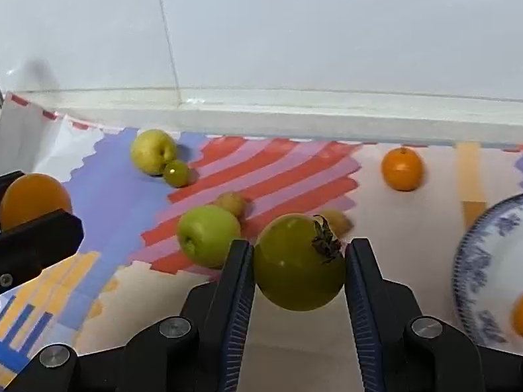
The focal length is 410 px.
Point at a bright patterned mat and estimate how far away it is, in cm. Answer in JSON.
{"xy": [294, 381], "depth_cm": 22.2}
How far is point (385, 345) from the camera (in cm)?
7.3
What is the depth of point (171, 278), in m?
0.30
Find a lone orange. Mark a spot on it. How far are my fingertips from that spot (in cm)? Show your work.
Where the fingertips would meet: at (302, 253), depth ≈ 12.9 cm
Lone orange: at (403, 169), depth ≈ 35.7 cm
Forward = object depth − fingertip depth = 35.7 − 12.9 = 22.8 cm
Right of the fingertips ≈ 9.2 cm
Down from the fingertips ≈ -1.1 cm
Straight-line distance = √(forward² + right² + down²) = √(22.8² + 9.2² + (-1.1)²) = 24.6 cm
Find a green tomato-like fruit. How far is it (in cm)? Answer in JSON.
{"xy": [297, 263], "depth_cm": 10.5}
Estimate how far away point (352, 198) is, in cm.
36.7
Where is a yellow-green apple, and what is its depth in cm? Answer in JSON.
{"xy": [153, 151], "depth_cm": 39.7}
